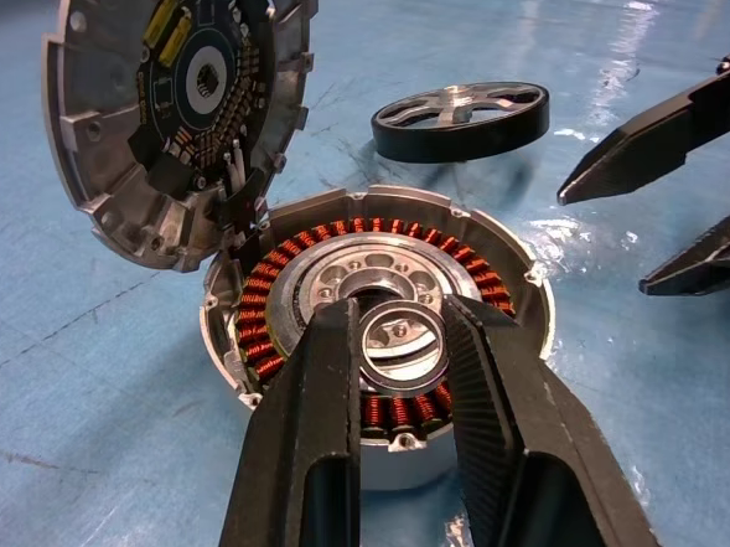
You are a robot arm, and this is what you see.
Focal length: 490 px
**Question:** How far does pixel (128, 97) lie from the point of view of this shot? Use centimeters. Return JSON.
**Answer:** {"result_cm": 9.0}

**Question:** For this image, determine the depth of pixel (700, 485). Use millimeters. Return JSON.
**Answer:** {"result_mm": 129}

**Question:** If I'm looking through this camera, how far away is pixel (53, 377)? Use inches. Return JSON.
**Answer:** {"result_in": 5.8}

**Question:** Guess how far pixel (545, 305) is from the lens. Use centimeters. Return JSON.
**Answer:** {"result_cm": 12.9}

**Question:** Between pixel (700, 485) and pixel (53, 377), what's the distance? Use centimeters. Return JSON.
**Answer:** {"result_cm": 18.8}

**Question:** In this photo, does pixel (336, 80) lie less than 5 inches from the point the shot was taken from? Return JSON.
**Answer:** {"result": false}

